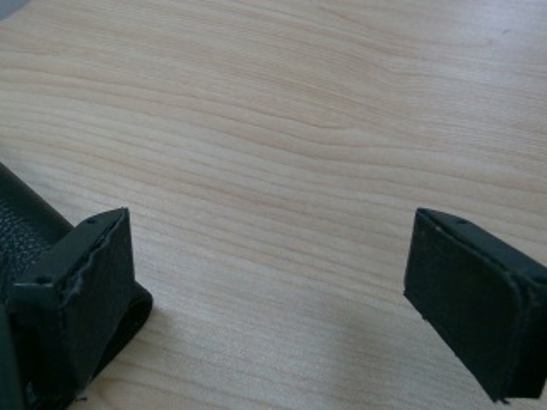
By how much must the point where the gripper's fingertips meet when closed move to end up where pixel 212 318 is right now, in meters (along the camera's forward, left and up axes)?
(0.006, 0.018, -0.030)

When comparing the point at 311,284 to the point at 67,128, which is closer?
the point at 311,284

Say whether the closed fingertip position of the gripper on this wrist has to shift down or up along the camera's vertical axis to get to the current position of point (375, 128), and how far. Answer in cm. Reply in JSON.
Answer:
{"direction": "up", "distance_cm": 4.0}

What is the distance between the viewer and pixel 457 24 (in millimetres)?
221

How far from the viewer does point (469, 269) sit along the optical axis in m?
0.077

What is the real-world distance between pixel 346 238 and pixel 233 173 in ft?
0.168

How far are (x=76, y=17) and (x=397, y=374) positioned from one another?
24.1 centimetres

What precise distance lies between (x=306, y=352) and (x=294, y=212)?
51mm

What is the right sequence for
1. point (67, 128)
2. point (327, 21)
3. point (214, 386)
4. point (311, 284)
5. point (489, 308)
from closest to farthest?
point (489, 308), point (214, 386), point (311, 284), point (67, 128), point (327, 21)

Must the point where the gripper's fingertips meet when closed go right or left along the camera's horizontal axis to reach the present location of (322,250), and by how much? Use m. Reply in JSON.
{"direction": "right", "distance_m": 0.019}

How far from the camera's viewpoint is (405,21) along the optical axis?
0.725 ft

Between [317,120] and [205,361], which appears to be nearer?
[205,361]

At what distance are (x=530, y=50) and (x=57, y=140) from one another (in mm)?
244

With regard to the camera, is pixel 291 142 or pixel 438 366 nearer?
pixel 438 366

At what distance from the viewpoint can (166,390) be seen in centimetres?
10.6

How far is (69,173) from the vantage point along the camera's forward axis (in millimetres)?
146

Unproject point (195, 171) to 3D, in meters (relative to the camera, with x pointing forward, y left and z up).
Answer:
(0.151, 0.032, 0.014)

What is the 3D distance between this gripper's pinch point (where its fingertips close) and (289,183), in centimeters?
4.2

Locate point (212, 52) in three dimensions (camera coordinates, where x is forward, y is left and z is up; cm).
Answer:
(19.5, 3.2, 8.2)

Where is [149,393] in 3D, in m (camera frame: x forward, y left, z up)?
(0.105, 0.036, -0.055)

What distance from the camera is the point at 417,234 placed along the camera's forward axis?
0.307 ft

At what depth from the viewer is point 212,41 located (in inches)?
7.89

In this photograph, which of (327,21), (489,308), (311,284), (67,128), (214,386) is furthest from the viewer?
(327,21)

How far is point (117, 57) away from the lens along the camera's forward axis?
0.620 feet

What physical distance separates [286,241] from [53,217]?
0.081 metres

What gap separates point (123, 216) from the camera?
3.46 inches
